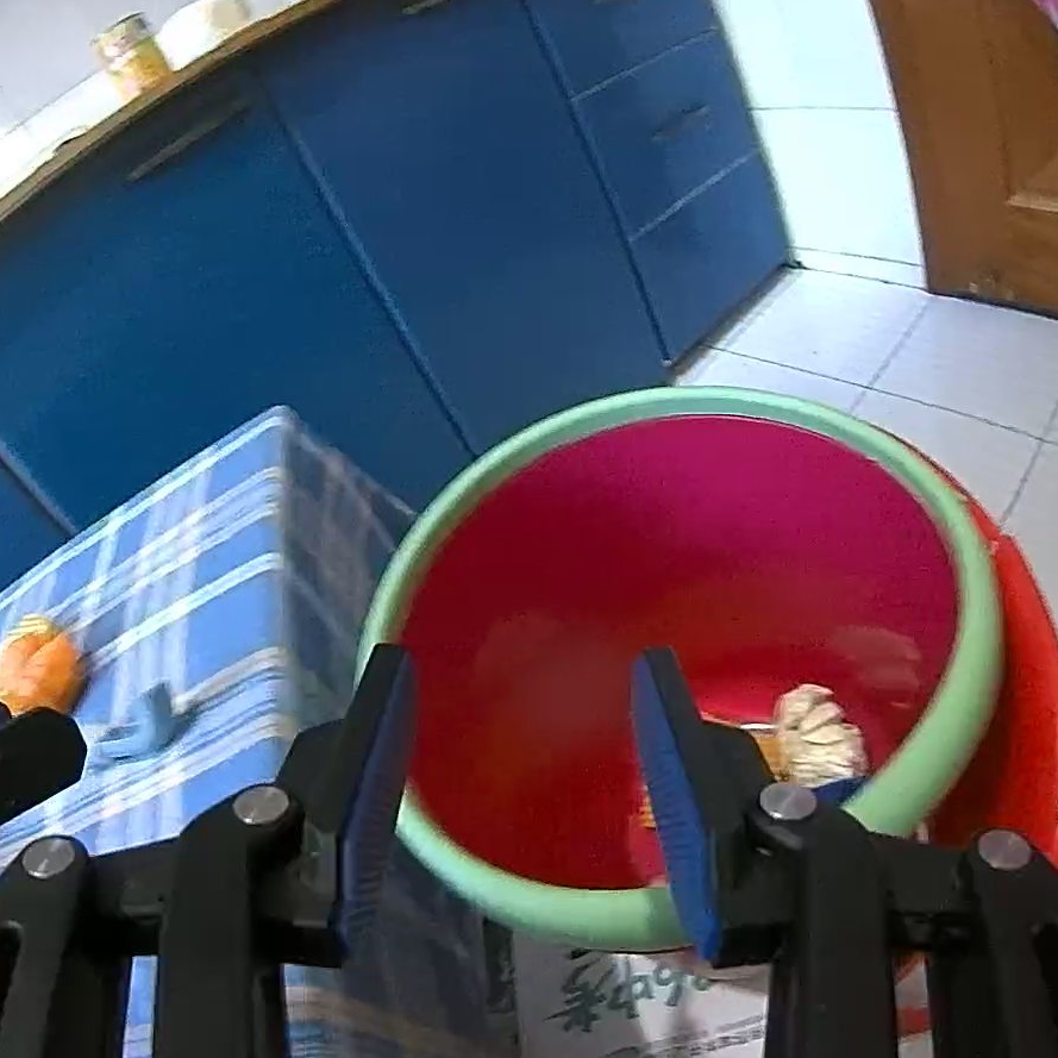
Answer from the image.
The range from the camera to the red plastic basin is 0.369 m.
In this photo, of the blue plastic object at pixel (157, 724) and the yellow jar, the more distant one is the yellow jar.
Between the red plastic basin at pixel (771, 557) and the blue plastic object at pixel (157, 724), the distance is 0.309 m.
